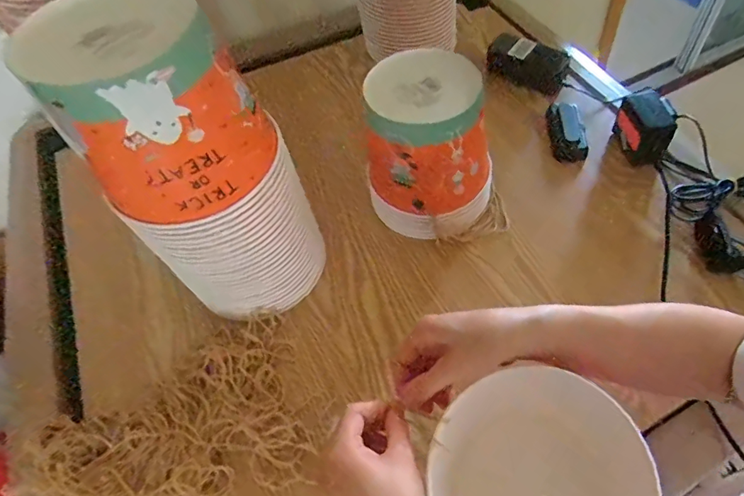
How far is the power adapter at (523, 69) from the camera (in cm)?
77.9
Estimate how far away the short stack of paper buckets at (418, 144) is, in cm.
57.3
